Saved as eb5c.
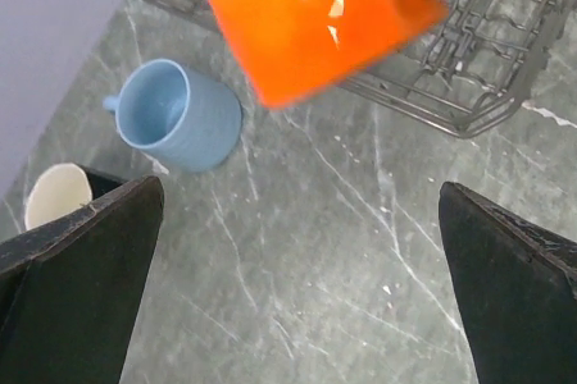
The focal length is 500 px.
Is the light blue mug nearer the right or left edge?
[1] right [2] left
[2] left
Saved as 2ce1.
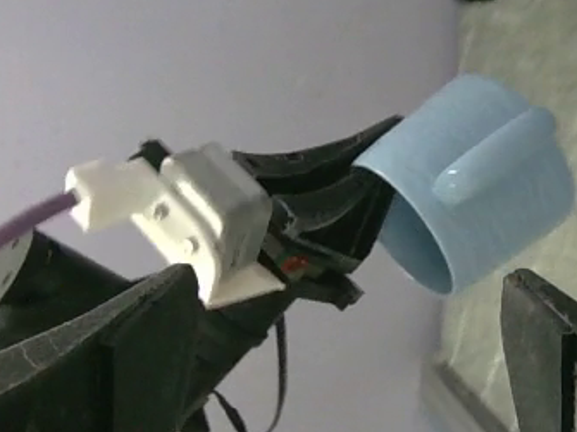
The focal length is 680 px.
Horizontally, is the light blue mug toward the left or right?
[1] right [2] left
[1] right
